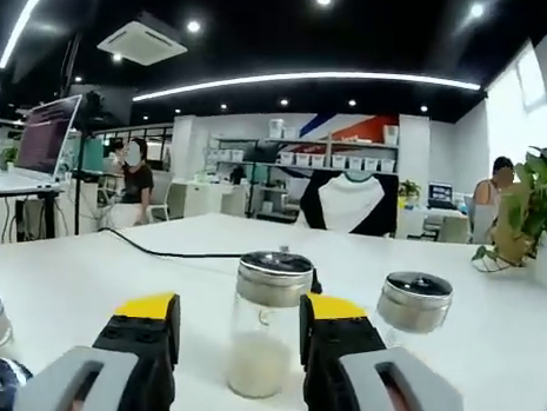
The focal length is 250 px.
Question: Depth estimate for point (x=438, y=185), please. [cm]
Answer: 256.6 centimetres

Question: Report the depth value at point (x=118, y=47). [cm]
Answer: 224.5 centimetres

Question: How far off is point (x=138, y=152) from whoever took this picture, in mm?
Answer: 1967 millimetres

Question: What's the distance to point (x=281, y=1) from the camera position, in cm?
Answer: 210.9 centimetres

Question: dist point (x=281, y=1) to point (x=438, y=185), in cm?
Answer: 282.2 centimetres

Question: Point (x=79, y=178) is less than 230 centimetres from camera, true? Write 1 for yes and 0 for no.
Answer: 1

